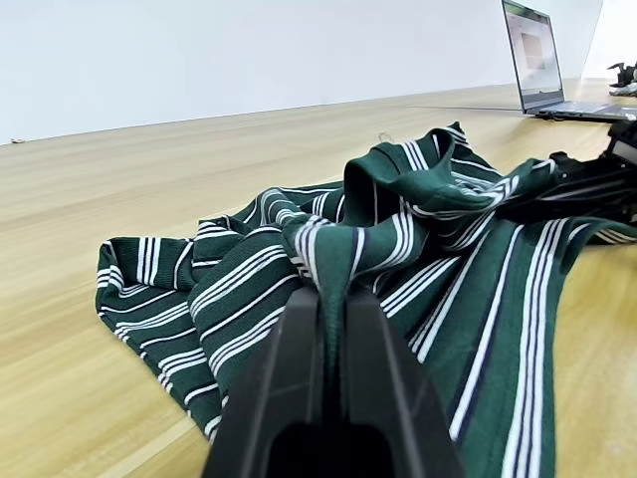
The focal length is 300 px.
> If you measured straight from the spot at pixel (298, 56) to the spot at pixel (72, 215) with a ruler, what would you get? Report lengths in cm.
67.7cm
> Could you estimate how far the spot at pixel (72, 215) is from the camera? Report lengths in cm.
26.9cm
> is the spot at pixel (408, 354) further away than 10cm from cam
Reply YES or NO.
NO
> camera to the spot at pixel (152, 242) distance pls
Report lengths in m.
0.176m
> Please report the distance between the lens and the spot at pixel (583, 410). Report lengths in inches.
4.5in
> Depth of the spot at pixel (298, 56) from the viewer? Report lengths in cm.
74.1cm
